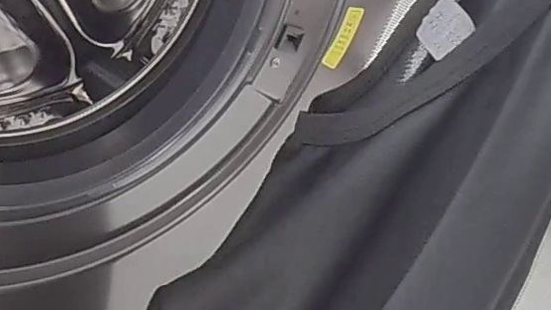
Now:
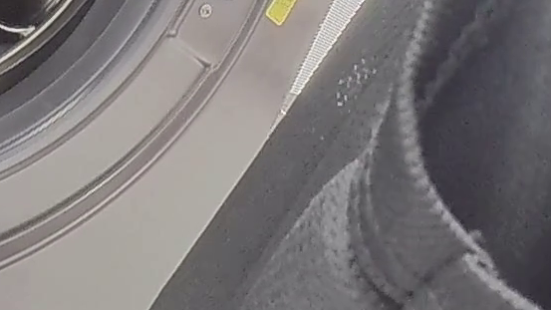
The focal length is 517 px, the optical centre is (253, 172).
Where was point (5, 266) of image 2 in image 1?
[119, 255]
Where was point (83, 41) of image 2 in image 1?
[179, 93]
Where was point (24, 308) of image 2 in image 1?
[130, 285]
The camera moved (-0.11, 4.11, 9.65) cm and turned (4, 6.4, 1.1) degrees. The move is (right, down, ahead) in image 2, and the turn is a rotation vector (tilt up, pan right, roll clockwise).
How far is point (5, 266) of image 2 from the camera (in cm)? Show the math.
Same point in image 1: (119, 255)
Lens distortion: too large to triangulate
Depth by eye ≈ 29.4 cm
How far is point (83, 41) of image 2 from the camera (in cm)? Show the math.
Same point in image 1: (179, 93)
Lens distortion: too large to triangulate
Depth by eye ≈ 28.1 cm
